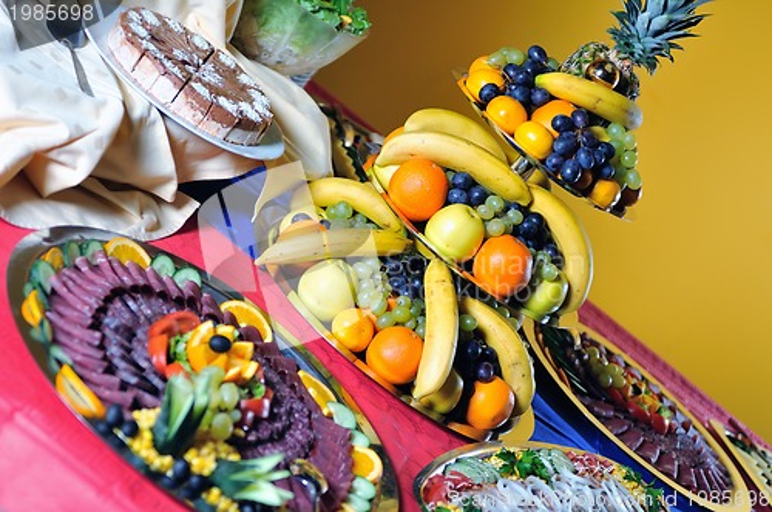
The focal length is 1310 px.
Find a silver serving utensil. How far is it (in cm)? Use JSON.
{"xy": [71, 42], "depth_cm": 155.8}
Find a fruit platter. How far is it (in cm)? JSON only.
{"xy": [397, 309], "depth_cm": 161.8}
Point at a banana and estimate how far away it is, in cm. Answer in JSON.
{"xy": [334, 245], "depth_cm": 163.1}
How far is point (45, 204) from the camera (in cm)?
147.0
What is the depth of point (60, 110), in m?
1.436
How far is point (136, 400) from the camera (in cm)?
123.6
